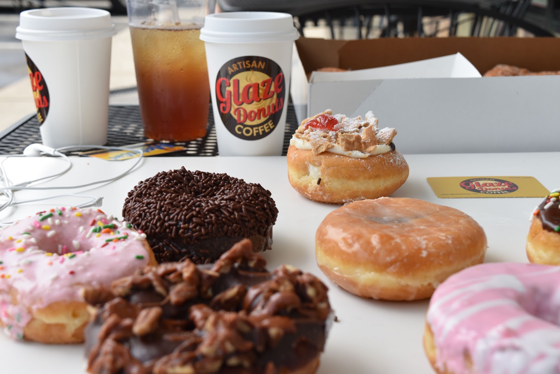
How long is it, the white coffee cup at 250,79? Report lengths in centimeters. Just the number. 11.3
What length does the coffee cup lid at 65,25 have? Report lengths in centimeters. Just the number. 7.7
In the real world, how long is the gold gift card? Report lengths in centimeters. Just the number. 8.7
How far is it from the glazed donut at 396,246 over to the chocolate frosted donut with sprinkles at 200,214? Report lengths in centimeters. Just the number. 12.0
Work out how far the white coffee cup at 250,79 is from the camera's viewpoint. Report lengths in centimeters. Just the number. 65.6
